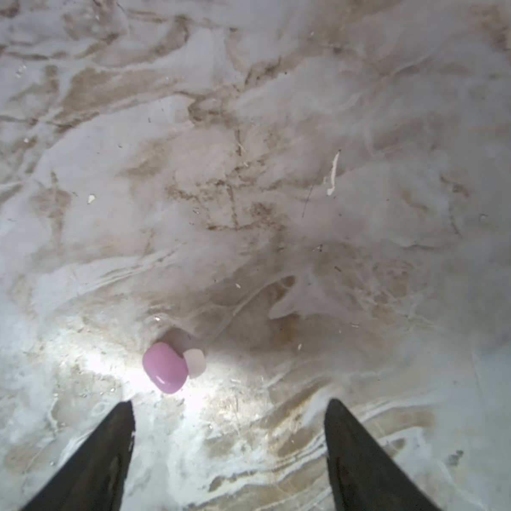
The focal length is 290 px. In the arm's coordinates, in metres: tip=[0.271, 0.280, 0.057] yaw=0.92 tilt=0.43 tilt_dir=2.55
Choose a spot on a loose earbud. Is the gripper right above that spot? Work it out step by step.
Loose earbud: at (165, 367)
Where the gripper would land: (229, 362)
Offset right in the picture ~ -0.028 m
Offset up in the picture ~ 0.001 m
Picture right, in the arm's axes = (cos(yaw), sin(yaw)) = (cos(0.92), sin(0.92)) = (0.606, 0.796)
Picture up, in the arm's axes = (-sin(yaw), cos(yaw)) = (-0.796, 0.606)
Move = offset right * picture right + offset up * picture up = -0.028 * (0.606, 0.796) + 0.001 * (-0.796, 0.606) = (-0.018, -0.022) m
New position = tip + move = (0.271, 0.280) + (-0.018, -0.022) = (0.253, 0.258) m
Length of the move = sqrt((-0.018)**2 + (-0.022)**2) = 0.028 m
Lined up (within 0.02 m)? 0.028 >= 0.02, so no
